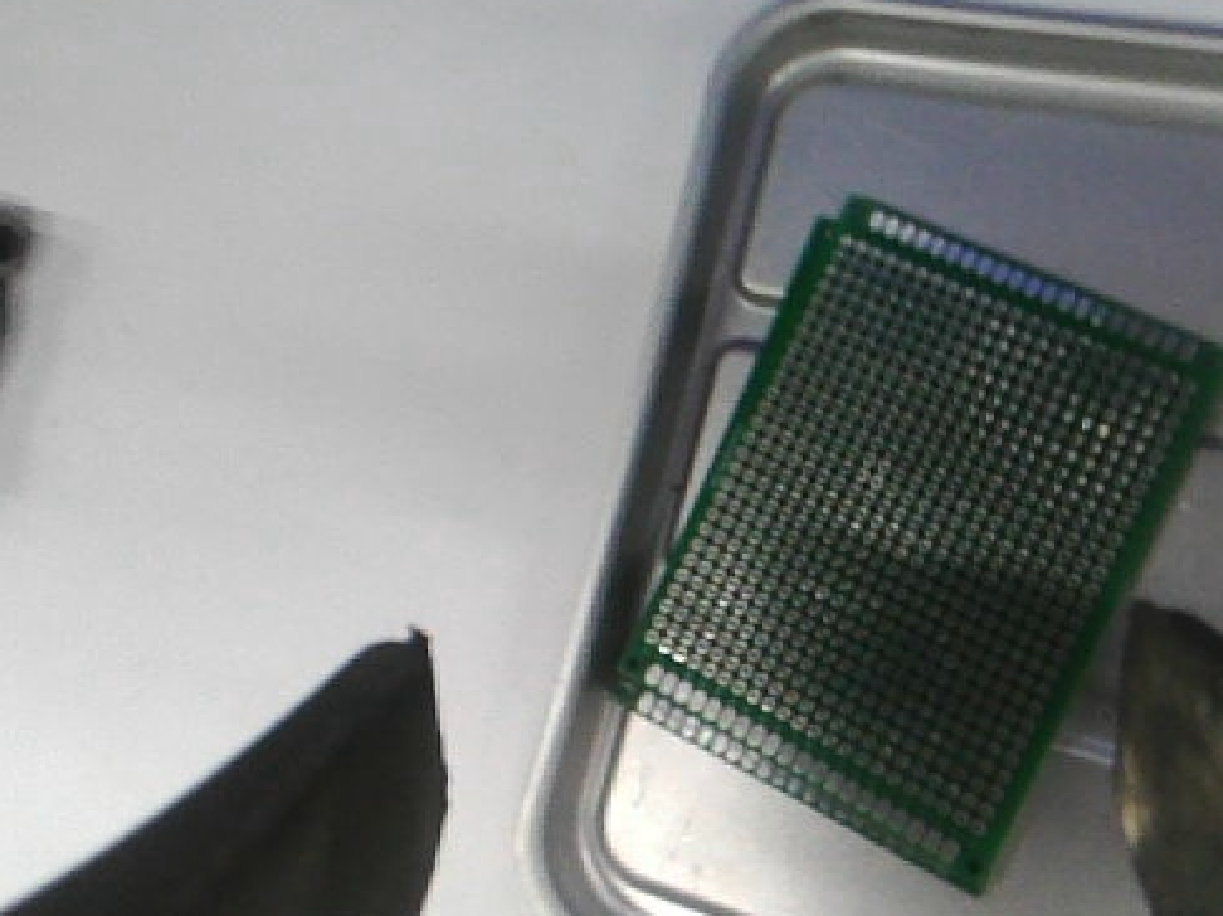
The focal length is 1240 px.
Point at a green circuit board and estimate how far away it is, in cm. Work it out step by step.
Pixel: (927, 522)
Edges: (789, 793), (1037, 270)
Span in pixels = sqrt((1037 - 789)**2 + (793 - 270)**2) = 579 px
Actual span ~ 8.4 cm
Depth = focal length * actual span / span in pixels = 1240 * 8.4 / 579 = 18.0 cm
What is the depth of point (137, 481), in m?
0.222
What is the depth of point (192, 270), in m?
0.228
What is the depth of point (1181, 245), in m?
0.181
